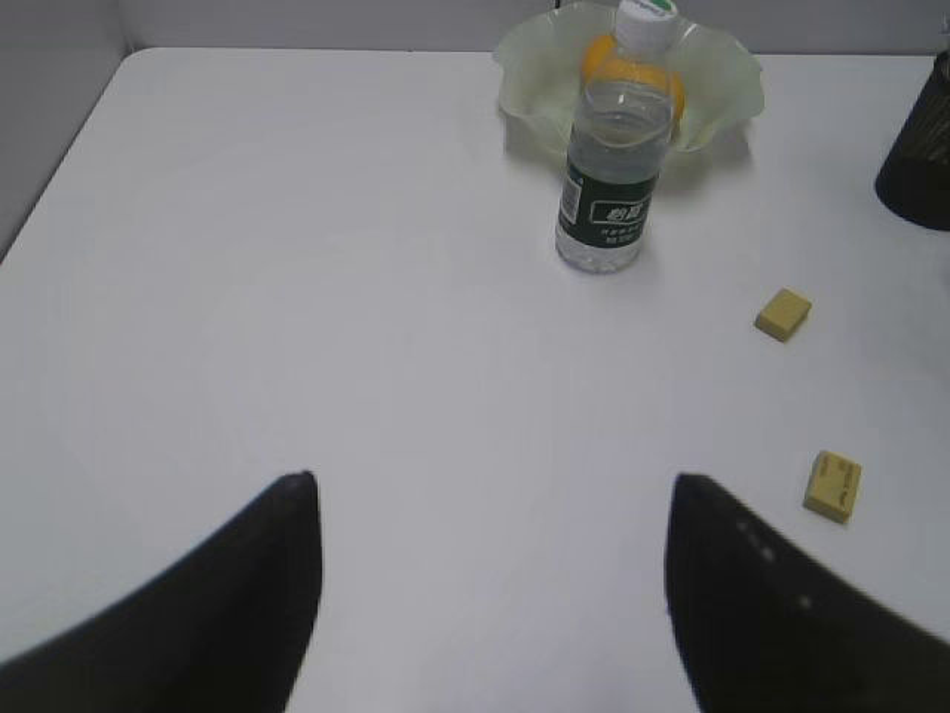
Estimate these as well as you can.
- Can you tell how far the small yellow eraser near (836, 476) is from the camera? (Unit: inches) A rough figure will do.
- roughly 15 in
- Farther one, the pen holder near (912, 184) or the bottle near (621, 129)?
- the pen holder
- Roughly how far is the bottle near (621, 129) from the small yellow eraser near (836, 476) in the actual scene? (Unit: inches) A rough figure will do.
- roughly 9 in
